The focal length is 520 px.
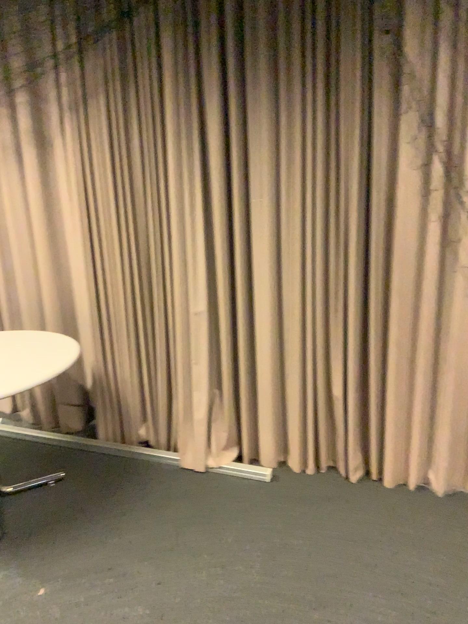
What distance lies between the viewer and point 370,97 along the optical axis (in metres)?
2.16

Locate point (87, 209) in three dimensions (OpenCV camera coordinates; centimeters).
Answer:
(-76, -50, 270)

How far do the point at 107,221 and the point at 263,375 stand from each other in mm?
1122

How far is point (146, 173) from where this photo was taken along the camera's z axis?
256cm

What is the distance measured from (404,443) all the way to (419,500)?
0.84 ft

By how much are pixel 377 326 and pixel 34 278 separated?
193 centimetres

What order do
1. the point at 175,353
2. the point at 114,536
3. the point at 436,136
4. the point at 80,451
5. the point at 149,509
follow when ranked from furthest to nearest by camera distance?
the point at 80,451 > the point at 175,353 > the point at 149,509 > the point at 114,536 > the point at 436,136

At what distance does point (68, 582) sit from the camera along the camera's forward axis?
2002 mm

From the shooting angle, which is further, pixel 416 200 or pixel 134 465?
pixel 134 465

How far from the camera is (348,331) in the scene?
2.49m

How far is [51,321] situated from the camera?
3.09m

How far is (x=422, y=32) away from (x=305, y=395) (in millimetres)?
1699

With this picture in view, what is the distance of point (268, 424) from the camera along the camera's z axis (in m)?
2.70

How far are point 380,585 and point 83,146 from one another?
7.75 ft

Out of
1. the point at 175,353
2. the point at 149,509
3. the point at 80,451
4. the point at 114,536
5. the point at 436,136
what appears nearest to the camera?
the point at 436,136

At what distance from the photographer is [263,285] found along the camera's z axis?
2533 mm

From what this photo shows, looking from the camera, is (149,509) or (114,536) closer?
(114,536)

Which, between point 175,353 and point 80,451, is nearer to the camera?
point 175,353

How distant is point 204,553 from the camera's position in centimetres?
212

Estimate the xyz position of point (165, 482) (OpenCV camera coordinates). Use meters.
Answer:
(-0.34, 0.90, 2.62)

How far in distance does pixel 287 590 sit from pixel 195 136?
1.94 m

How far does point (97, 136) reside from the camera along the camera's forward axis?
8.44 ft

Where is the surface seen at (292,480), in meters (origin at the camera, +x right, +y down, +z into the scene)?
(0.30, 0.89, 2.62)
